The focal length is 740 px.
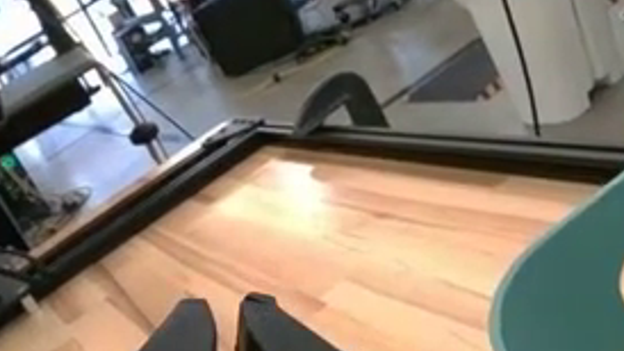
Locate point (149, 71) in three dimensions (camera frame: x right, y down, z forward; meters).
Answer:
(-1.192, -0.758, 5.315)

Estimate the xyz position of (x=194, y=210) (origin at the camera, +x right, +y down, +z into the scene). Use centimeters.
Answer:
(-12.1, 3.6, 74.9)

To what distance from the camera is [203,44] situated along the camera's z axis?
492.7 cm

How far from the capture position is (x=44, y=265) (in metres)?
0.746

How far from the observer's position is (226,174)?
809 mm

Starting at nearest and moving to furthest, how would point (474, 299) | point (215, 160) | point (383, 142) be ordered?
point (474, 299)
point (383, 142)
point (215, 160)

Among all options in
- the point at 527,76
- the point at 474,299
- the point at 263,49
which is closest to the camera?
the point at 474,299

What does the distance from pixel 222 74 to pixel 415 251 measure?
4.698 metres

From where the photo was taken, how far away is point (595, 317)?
24.2 cm

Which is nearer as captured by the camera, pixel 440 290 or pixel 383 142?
pixel 440 290

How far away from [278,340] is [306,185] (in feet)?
1.937

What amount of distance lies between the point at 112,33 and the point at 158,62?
17.56 inches

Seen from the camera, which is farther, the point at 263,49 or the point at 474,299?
the point at 263,49

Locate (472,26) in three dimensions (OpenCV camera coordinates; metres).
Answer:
(0.730, -0.702, 3.736)

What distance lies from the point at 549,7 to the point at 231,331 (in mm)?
2090

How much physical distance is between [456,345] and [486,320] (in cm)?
2.1

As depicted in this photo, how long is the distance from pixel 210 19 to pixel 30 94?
384.5 centimetres

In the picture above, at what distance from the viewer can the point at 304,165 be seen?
72.2 cm

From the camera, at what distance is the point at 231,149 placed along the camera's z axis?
0.822 m

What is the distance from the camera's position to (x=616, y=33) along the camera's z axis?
2942mm

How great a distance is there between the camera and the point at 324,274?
0.522m

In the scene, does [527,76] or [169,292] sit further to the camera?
[527,76]

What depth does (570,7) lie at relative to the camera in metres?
2.417
